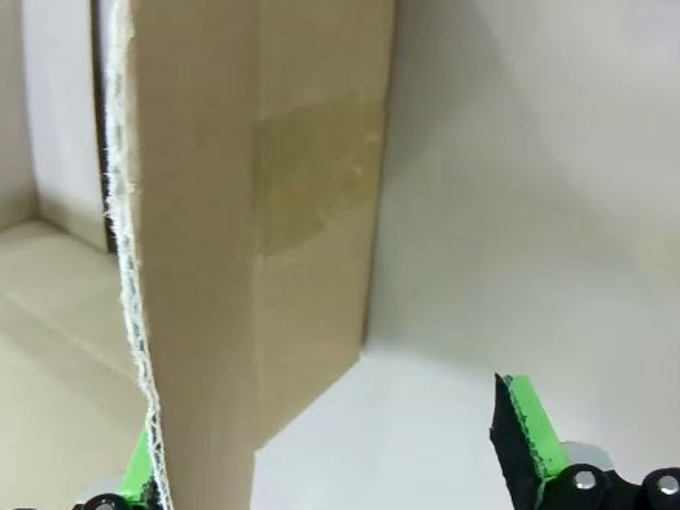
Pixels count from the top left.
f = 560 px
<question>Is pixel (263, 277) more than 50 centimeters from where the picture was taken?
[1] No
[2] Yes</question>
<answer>1</answer>
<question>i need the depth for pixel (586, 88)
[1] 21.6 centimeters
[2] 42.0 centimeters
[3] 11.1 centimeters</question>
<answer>1</answer>
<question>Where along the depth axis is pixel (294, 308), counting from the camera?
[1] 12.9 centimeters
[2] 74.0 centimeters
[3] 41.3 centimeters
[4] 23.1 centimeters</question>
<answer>4</answer>
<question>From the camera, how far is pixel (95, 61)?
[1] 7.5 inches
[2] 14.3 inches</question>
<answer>2</answer>
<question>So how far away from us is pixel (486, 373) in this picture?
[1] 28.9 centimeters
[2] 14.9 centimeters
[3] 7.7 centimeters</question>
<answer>1</answer>
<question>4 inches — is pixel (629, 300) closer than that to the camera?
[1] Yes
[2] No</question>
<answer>2</answer>
